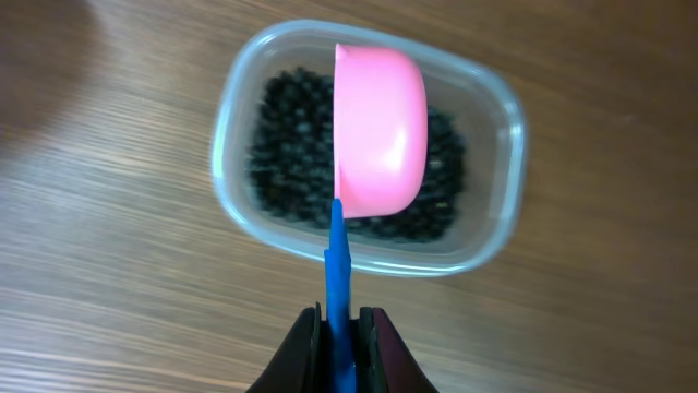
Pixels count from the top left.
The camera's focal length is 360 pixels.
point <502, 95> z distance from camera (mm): 194
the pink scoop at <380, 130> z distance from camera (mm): 128
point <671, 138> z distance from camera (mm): 302
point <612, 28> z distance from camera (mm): 297
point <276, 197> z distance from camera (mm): 208
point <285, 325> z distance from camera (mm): 240
